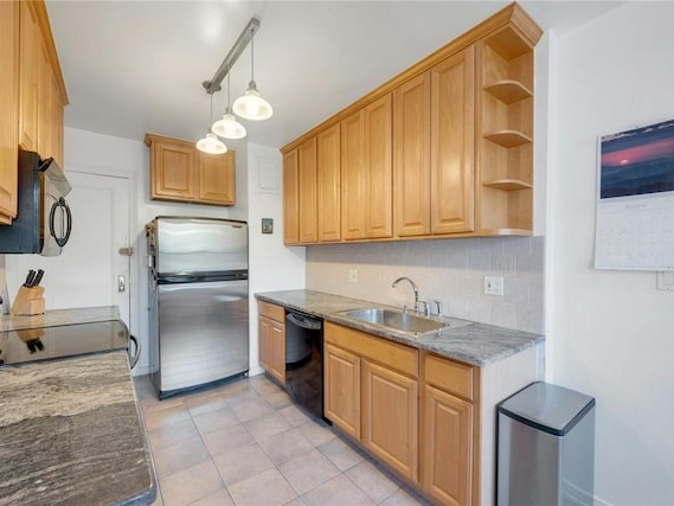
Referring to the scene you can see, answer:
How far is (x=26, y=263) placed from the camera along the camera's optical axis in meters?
2.84

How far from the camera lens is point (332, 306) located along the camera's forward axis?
2647 millimetres

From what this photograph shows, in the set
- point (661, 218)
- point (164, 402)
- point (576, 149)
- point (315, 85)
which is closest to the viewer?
point (661, 218)

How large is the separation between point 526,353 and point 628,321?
18.4 inches

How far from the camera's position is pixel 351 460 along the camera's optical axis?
204cm

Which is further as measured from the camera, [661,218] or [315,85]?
[315,85]

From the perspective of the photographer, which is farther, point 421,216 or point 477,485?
point 421,216

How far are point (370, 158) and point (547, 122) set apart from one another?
1.14 metres

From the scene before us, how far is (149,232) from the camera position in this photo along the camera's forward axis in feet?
10.1

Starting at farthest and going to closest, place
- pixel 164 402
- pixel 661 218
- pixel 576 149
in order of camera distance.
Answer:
1. pixel 164 402
2. pixel 576 149
3. pixel 661 218

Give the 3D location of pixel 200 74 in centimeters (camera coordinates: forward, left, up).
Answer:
(208, 88, 116)

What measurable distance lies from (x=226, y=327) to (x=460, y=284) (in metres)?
2.20

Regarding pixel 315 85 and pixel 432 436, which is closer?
pixel 432 436

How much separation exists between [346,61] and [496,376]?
193 centimetres

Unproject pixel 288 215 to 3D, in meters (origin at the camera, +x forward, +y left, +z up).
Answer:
(3.48, 0.53, 0.41)

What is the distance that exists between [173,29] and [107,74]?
0.77 m

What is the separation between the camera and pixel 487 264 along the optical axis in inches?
77.7

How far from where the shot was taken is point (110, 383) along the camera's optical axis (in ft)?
3.34

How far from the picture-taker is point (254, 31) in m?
1.66

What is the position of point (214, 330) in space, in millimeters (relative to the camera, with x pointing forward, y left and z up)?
(3057, 1162, -733)

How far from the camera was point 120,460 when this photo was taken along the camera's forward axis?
0.63m

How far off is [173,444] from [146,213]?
2.24 meters

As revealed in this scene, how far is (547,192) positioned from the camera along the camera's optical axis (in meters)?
1.70
